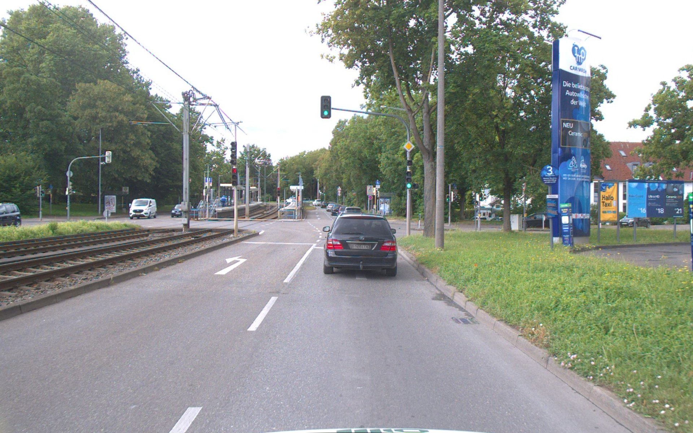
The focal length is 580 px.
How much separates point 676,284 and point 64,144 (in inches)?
2647

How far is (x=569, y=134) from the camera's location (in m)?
21.8

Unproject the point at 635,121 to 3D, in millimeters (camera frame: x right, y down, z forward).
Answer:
(17138, -5293, 35330)

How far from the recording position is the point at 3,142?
6487 cm

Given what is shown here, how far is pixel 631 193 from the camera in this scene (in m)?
24.3

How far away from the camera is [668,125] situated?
32462 millimetres

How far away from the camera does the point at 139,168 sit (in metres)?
75.4

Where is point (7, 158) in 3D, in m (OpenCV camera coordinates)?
(-36.32, -5.49, 61.31)

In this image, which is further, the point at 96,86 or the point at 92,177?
the point at 96,86

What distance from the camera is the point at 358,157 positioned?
7681 centimetres

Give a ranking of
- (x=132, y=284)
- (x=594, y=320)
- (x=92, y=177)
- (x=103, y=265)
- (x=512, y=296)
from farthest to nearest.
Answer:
1. (x=92, y=177)
2. (x=103, y=265)
3. (x=132, y=284)
4. (x=512, y=296)
5. (x=594, y=320)

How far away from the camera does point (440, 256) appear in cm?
1597

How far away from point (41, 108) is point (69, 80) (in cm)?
1805

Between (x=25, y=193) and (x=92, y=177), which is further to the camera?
(x=92, y=177)

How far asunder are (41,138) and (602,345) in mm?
67464

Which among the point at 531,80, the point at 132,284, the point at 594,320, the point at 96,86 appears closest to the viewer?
the point at 594,320

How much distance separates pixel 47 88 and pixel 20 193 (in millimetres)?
14608

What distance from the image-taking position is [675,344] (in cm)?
514

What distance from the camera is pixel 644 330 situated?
5.85 metres

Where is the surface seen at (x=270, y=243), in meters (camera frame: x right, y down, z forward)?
(-3.35, 1.20, 24.04)

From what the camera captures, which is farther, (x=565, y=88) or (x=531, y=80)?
(x=531, y=80)

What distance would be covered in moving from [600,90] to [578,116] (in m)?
7.51

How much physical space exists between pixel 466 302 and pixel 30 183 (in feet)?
190
